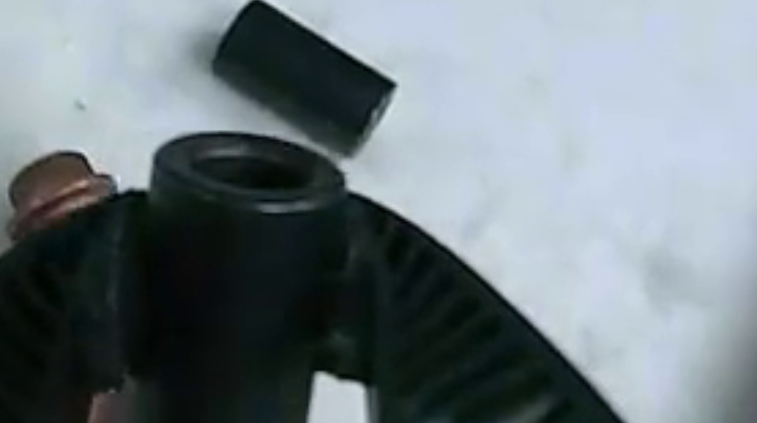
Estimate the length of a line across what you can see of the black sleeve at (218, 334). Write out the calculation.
Actual span ≈ 2.1 cm
Opposite edges: (126, 313), (326, 360)
Span in pixels = √((326 - 126)² + (360 - 313)²) = 205 px
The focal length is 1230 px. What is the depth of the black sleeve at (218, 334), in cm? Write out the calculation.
Depth = focal length · actual span / span in pixels = 1230 · 2.1 / 205 = 12.6 cm
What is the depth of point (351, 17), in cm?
26.9
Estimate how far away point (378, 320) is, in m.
0.11
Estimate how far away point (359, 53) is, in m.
0.26
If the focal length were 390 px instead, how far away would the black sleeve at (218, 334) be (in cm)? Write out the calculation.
Depth = focal length · actual span / span in pixels = 390 · 2.1 / 205 = 4.0 cm
